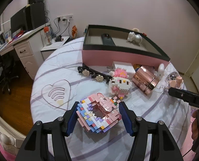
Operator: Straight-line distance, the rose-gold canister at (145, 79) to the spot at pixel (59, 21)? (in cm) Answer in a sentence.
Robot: The rose-gold canister at (145, 79) and the spot at pixel (59, 21) sit about 124.0 centimeters from each other.
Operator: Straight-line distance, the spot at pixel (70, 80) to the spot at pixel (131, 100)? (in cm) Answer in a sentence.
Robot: The spot at pixel (70, 80) and the spot at pixel (131, 100) sit about 13.1 centimeters from each other.
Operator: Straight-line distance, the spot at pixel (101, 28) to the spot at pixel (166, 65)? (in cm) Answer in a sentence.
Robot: The spot at pixel (101, 28) and the spot at pixel (166, 65) sit about 30.8 centimeters from each other.
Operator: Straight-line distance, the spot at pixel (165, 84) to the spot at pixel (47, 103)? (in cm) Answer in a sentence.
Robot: The spot at pixel (165, 84) and the spot at pixel (47, 103) sit about 30.4 centimeters from each other.
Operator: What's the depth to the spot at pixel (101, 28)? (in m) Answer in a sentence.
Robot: From the lens, the spot at pixel (101, 28) is about 0.314 meters away.
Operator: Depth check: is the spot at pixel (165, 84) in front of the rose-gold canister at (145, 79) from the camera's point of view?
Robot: No.
